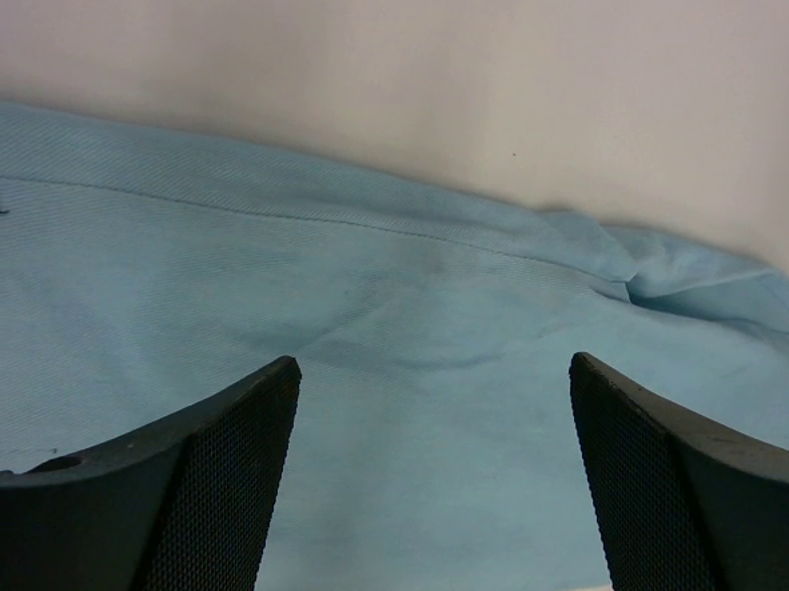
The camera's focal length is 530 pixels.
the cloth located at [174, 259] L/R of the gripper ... left
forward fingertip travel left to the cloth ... 7.6 centimeters
